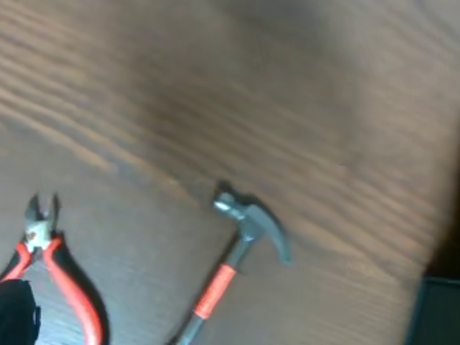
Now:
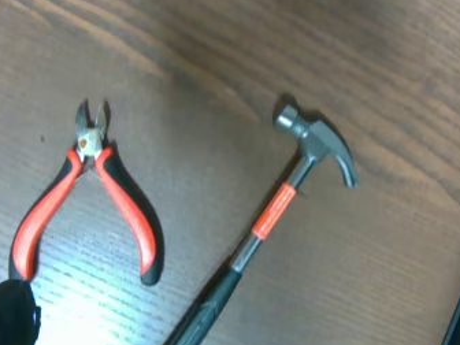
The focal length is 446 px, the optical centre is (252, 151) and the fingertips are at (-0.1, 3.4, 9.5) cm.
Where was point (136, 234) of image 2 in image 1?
[82, 322]
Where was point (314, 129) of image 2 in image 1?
[249, 212]
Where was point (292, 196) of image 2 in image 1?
[231, 275]
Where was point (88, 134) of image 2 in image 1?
[37, 227]
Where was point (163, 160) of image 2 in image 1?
[109, 247]
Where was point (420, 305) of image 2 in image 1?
out of view
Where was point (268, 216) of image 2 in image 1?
[209, 296]
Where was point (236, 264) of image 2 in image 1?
out of view
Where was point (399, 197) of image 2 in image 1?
[331, 270]
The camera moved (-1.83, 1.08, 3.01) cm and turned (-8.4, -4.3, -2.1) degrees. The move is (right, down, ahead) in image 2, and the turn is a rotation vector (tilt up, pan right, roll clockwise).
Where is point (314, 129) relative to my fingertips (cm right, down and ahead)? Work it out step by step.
Match in image 1: (249, 212)
Lens distortion: small
Without the rotation = (249, 212) rotated by (8.4, 4.3, 2.1) degrees = (281, 147)
Parallax in x = 281 - 314 = -33 px
Pixels from centre = 281 - 252 = 29 px
Depth = (focal length * move right - pixels from centre * move ahead) / parallax = (446 * (-1.83) - 29 * 3.01) / (-33) = (-816.18 - 87.29) / (-33) = -903.47 / (-33) = 27.4 cm
Right of the camera = (x - centre x) * depth / focal length = (314 - 252) * 27.4 / 446 = 3.8 cm
Down from the camera = (y - centre y) * depth / focal length = (129 - 151) * 27.4 / 446 = -1.4 cm
Offset = (right, down, depth) - fingertips = (3.8, -1.4, 27.4) - (-0.1, 3.4, 9.5) = (3.9, -4.8, 17.9) cm
Between the fingers? no
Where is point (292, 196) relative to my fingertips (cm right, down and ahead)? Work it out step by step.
Match in image 1: (231, 275)
Lens distortion: small
Without the rotation = (231, 275) rotated by (8.4, 4.3, 2.1) degrees = (261, 207)
Parallax in x = 261 - 292 = -31 px
Pixels from centre = 261 - 252 = 9 px
Depth = (focal length * move right - pixels from centre * move ahead) / parallax = (446 * (-1.83) - 9 * 3.01) / (-31) = (-816.18 - 27.09) / (-31) = -843.27 / (-31) = 27.2 cm
Right of the camera = (x - centre x) * depth / focal length = (292 - 252) * 27.2 / 446 = 2.4 cm
Down from the camera = (y - centre y) * depth / focal length = (196 - 151) * 27.2 / 446 = 2.7 cm
Offset = (right, down, depth) - fingertips = (2.4, 2.7, 27.2) - (-0.1, 3.4, 9.5) = (2.5, -0.7, 17.7) cm
Between the fingers? no
